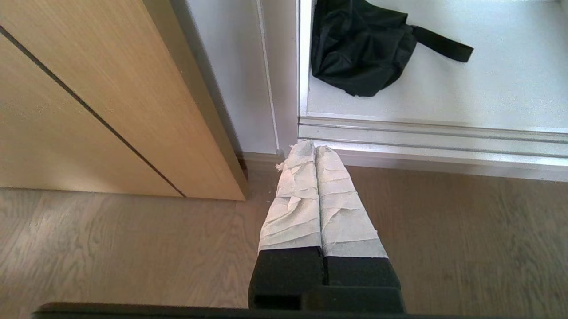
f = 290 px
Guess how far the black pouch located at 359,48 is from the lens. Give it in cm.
~75.3 centimeters.

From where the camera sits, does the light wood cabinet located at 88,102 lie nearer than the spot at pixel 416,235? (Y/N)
Y.

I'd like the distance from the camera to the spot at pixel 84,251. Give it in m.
~0.704 meters.

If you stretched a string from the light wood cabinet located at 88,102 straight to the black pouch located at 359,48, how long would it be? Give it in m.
~0.629 meters.

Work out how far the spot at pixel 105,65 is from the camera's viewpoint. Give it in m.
~0.313 meters.

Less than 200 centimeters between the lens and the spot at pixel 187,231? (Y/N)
Y.

